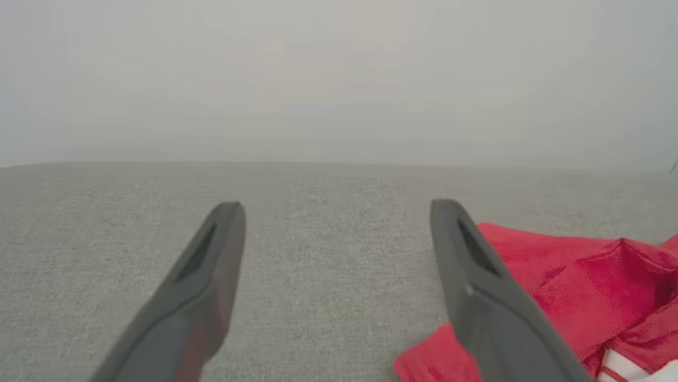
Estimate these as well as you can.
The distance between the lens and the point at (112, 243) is 0.343 meters.
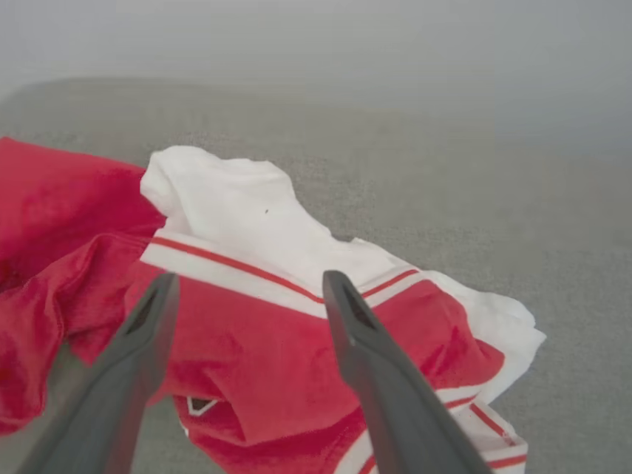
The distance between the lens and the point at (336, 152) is 0.280 meters.
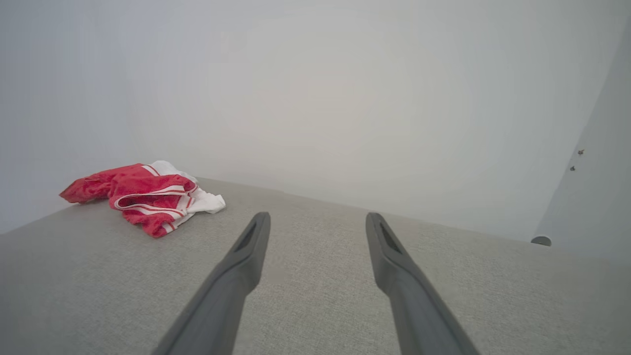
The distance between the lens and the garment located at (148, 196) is 0.405 meters.
